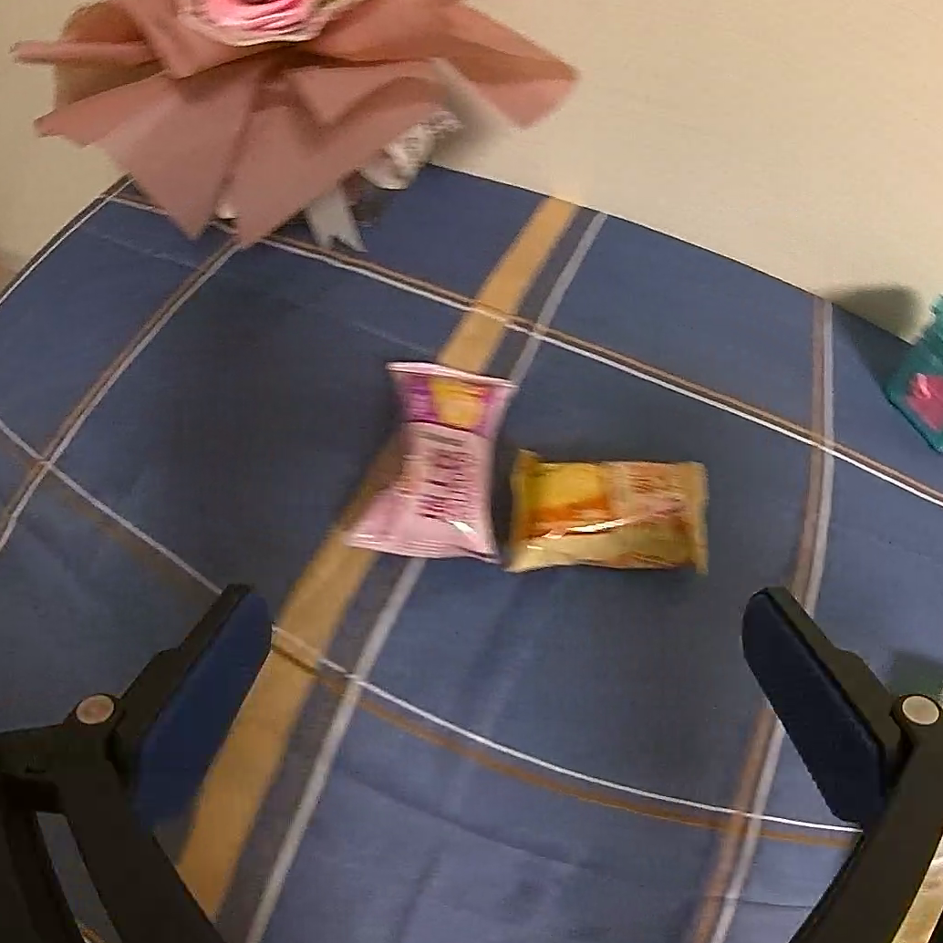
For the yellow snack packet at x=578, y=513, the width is 1.9 inches.
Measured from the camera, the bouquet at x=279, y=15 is 7.3 inches away.
